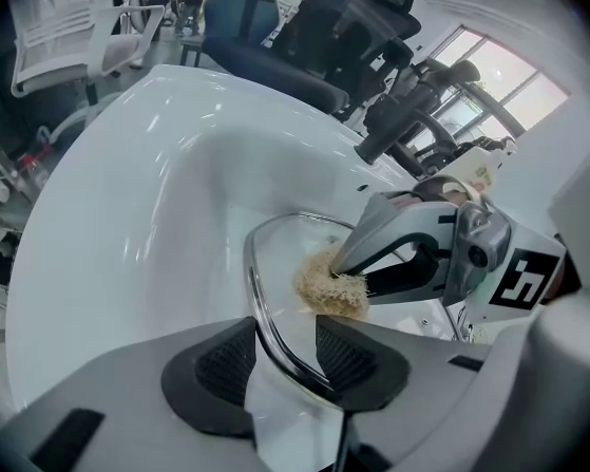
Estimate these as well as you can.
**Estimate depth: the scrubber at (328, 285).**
approximately 125 mm

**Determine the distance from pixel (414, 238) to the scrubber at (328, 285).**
approximately 76 mm

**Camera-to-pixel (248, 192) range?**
approximately 207 mm

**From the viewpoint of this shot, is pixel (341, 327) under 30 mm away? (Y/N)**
N

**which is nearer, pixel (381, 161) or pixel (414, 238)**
pixel (414, 238)

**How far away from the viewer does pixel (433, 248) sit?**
approximately 106 mm

